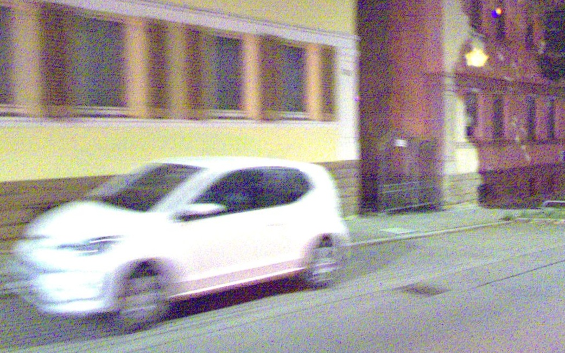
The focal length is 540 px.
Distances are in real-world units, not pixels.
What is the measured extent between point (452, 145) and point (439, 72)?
1938 millimetres

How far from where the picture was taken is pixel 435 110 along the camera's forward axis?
14961 millimetres

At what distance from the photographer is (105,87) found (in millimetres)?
8435

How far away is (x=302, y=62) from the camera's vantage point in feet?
38.0

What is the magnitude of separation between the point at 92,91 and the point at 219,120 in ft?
7.40

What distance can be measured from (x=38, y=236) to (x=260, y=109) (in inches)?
223

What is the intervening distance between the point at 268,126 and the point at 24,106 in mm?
4507

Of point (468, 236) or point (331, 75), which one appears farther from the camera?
point (331, 75)

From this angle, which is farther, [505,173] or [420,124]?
[505,173]

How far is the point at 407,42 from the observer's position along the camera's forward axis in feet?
50.5

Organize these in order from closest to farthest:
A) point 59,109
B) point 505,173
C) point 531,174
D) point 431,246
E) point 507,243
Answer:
point 59,109, point 431,246, point 507,243, point 505,173, point 531,174

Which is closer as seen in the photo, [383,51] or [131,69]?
[131,69]

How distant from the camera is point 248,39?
10.1 m

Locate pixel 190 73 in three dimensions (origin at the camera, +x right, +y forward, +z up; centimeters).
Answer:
(-155, 896, 168)

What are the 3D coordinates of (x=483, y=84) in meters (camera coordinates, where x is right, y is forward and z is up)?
(5.85, 16.05, 2.61)

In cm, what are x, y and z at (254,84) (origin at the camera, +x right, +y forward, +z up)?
(-54, 1011, 167)

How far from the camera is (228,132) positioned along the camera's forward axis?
31.6 feet

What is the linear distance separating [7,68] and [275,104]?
4.77 metres

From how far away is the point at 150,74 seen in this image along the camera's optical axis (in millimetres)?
8449

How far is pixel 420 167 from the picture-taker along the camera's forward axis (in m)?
15.3

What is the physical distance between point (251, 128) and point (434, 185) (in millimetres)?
6927

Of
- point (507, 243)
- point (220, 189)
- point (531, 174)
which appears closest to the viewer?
point (220, 189)

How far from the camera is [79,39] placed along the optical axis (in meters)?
8.08
